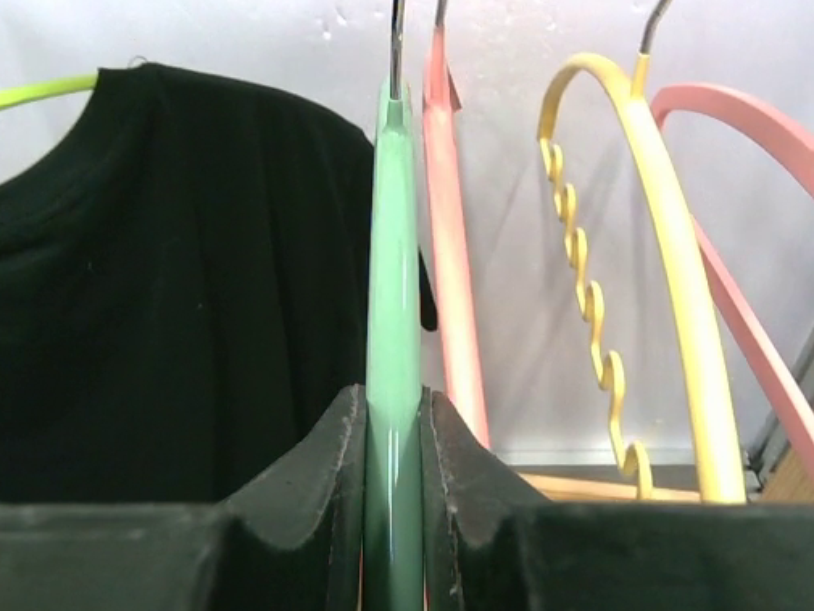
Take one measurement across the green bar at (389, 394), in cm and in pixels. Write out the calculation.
Real size ≈ 1.1 cm
Edges: (366, 394), (419, 394)
Apparent size = 419 - 366 = 53 px
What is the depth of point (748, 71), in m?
0.453
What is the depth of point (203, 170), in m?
0.345
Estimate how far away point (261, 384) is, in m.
0.422
